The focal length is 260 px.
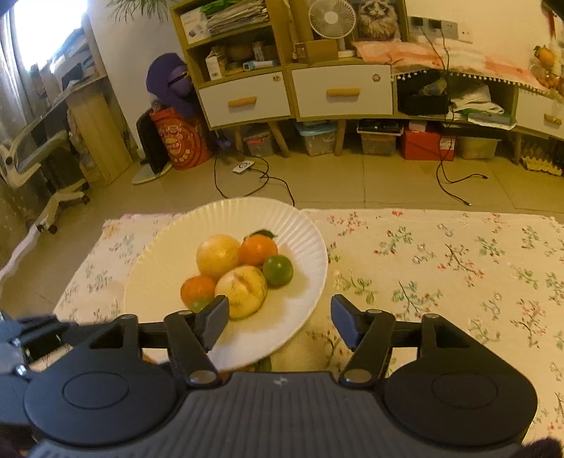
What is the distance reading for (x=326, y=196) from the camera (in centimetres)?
87.5

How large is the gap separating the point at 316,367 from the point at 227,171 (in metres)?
1.060

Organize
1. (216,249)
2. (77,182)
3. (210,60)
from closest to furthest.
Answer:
(216,249) → (210,60) → (77,182)

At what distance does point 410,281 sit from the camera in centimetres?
22.7

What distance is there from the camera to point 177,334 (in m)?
0.081

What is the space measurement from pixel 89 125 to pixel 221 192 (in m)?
1.112

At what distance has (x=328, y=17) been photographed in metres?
0.703

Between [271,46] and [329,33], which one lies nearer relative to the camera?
[329,33]

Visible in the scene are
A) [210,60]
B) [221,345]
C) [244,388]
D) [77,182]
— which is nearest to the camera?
[244,388]

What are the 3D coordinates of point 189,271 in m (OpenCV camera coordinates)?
(-0.102, 0.036, 0.283)

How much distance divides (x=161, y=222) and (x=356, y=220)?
0.945 feet

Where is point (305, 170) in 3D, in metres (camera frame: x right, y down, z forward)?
(0.102, -0.272, 1.012)

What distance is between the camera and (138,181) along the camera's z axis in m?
1.308

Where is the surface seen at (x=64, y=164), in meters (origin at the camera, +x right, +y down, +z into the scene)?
(-1.586, -0.550, 1.383)

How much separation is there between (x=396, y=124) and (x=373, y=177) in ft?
0.801

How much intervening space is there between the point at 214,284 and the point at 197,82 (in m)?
0.998

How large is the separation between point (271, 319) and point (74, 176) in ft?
6.701

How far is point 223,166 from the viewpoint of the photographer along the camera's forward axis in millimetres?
1169

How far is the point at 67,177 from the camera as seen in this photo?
1442 millimetres

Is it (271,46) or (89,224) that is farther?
(89,224)

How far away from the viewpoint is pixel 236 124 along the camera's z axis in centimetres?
100.8

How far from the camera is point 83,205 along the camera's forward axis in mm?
1368
